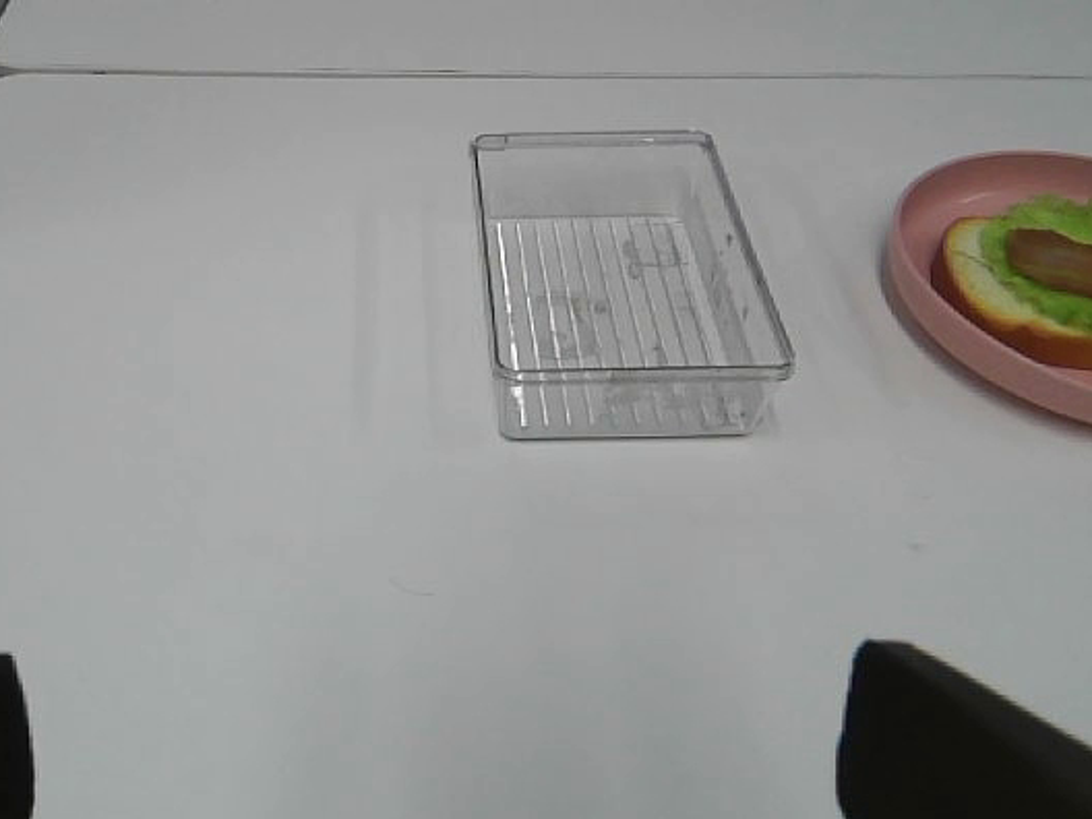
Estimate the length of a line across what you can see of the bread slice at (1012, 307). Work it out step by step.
Physical size ≈ 9.2 cm
Edge pixels: (946, 238), (1070, 367)
Size in the image = √((1070 - 946)² + (367 - 238)²) = 179 px
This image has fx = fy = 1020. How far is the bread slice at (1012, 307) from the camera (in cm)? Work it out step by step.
Distance from the camera = focal length × physical size / size in the image = 1020 × 9.2 / 179 = 52.4 cm
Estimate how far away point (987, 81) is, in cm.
69.9
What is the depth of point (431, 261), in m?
0.56
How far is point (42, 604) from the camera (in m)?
0.41
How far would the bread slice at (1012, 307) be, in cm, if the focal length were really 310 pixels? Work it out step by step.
Distance from the camera = focal length × physical size / size in the image = 310 × 9.2 / 179 = 15.9 cm
